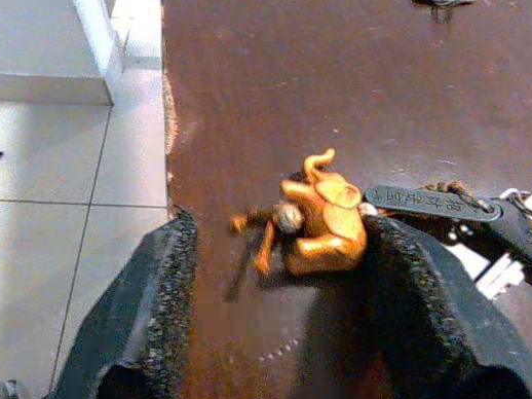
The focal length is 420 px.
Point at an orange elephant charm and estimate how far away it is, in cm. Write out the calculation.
Position in the image: (318, 213)
Edge pixels: (281, 187), (333, 269)
Size in pixels = √((333 - 281)² + (269 - 187)²) = 97 px
Actual size ≈ 2.5 cm
Depth = focal length × actual size / size in pixels = 420 × 2.5 / 97 = 10.8 cm
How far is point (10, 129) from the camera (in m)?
0.879
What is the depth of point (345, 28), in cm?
15.0
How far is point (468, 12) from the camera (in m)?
0.156
